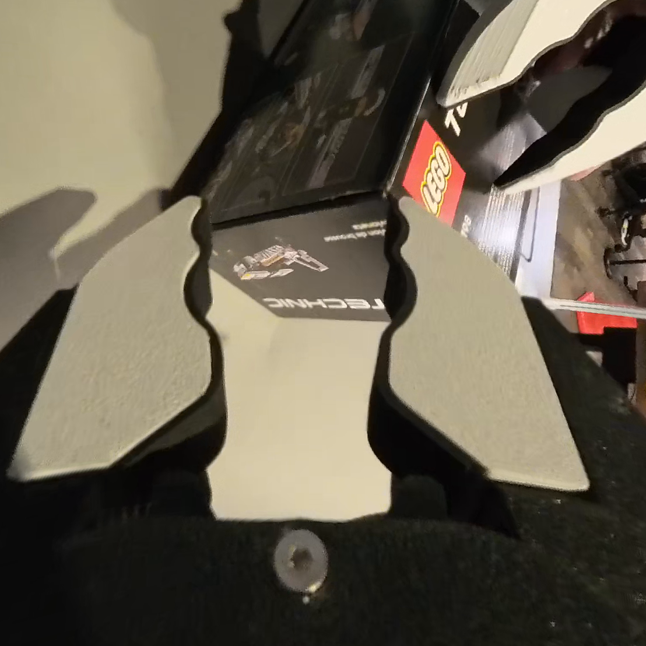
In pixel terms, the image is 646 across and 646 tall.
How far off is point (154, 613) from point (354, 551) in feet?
0.069

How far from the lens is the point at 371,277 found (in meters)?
0.190

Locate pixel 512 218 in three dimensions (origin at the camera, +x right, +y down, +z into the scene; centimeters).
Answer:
(8.1, -4.7, 20.1)

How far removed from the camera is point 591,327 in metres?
3.137

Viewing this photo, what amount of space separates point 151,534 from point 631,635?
4.9 cm

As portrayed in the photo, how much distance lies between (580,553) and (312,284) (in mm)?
166

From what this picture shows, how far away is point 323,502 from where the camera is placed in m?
0.327

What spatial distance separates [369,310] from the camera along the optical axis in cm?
22.3

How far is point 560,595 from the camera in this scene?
0.182 ft

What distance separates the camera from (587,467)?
0.071 m

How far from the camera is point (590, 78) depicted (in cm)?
18.8

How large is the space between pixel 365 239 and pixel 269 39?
198 mm

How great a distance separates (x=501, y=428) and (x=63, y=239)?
198mm

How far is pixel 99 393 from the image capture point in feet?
0.240

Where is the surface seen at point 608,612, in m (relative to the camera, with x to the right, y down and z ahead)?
(0.028, 0.028, 0.055)

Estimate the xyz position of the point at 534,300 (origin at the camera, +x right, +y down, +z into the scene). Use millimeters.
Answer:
(41, -6, 96)

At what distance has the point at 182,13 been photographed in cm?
23.2
